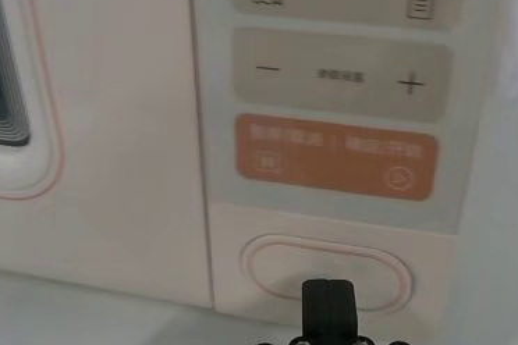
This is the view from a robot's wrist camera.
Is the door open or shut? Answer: It looks shut.
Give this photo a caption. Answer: A black gripper in front of the control panel of a pale pink appliance that looks like a microwave.
The orange rectangular key near (336, 157): how long? Answer in a sentence. Answer: In the real world, the longest dimension of the orange rectangular key near (336, 157) is about 0.059 m.
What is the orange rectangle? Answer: It is a control panel button area with pause and start symbols.
